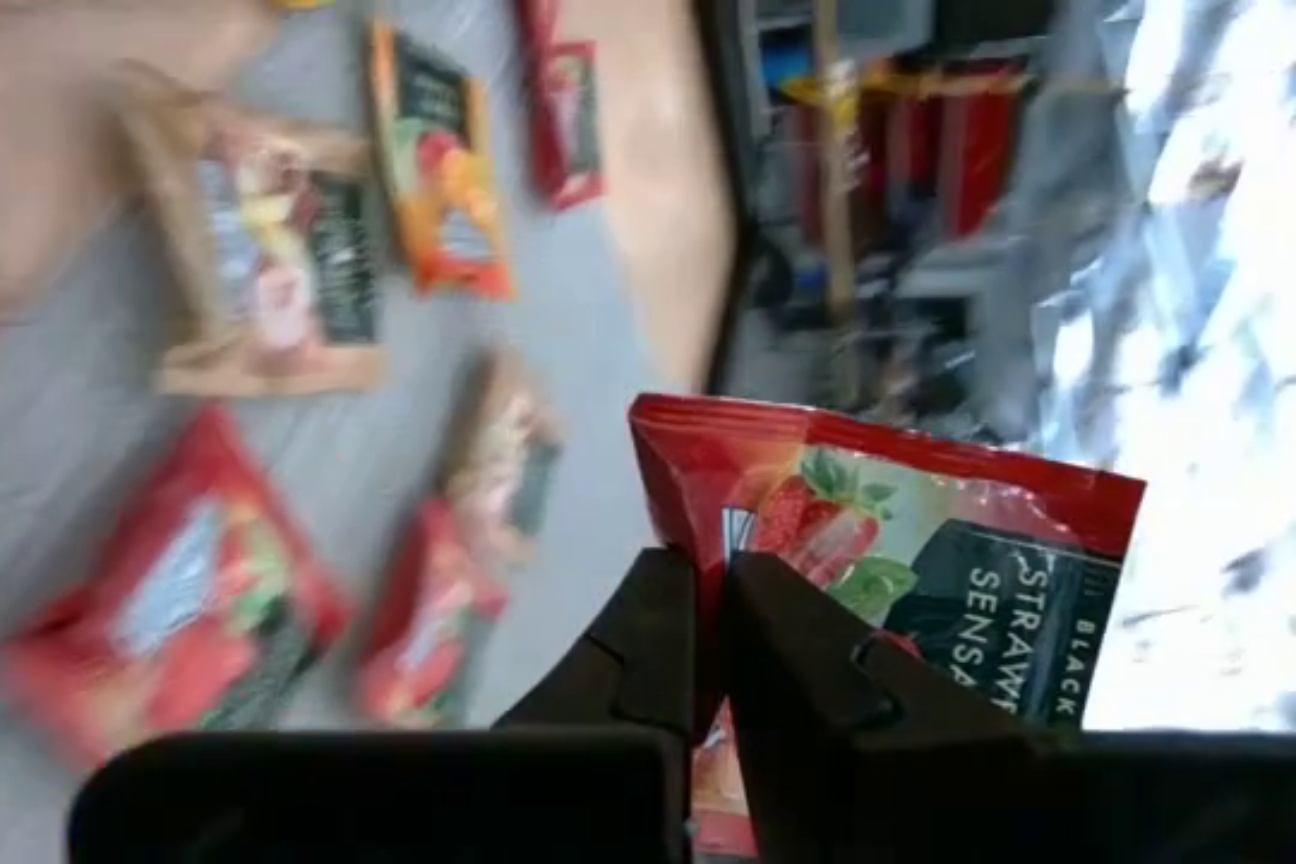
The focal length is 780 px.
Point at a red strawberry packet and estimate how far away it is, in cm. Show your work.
Position in the image: (174, 646)
Edge pixels: (75, 757), (282, 510)
Size in pixels = √((282 − 75)² + (757 − 510)²) = 322 px
Real size ≈ 6.0 cm
Distance = focal length × real size / size in pixels = 780 × 6.0 / 322 = 14.5 cm
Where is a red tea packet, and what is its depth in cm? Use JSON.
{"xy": [445, 598], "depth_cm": 23.9}
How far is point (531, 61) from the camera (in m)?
0.294
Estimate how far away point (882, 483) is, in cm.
11.5
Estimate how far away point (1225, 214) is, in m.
3.615
